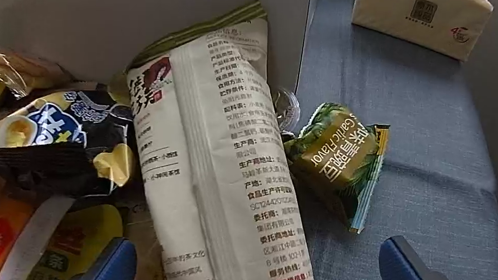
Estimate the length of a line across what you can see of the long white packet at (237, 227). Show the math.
Physical size: about 4.8 cm
Opposite edges: (162, 251), (298, 209)
Apparent size = sqrt((298 - 162)^2 + (251 - 209)^2) = 142 px
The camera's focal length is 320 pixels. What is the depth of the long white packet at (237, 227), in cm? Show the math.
Distance from the camera = focal length * physical size / apparent size = 320 * 4.8 / 142 = 10.8 cm
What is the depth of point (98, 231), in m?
0.13
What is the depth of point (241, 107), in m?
0.12
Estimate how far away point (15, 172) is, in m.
0.10
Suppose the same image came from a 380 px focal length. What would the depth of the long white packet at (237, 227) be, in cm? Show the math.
Distance from the camera = focal length * physical size / apparent size = 380 * 4.8 / 142 = 12.8 cm
